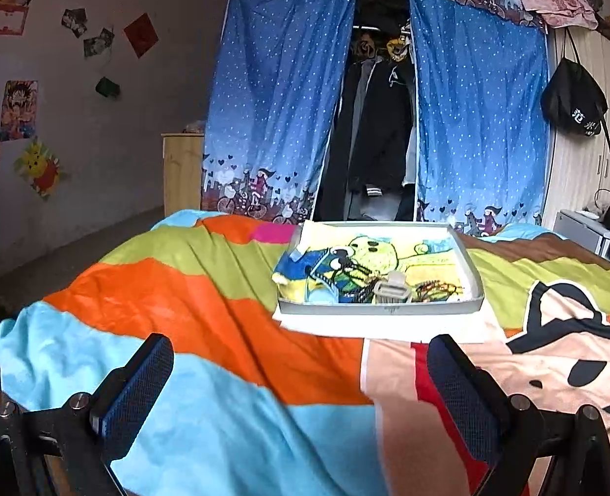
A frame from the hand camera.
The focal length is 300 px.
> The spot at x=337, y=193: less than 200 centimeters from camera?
Yes
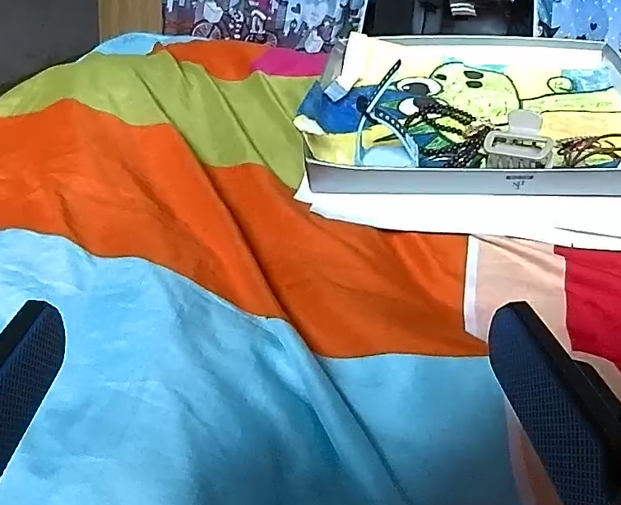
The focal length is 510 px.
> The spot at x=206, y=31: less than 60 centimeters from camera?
No
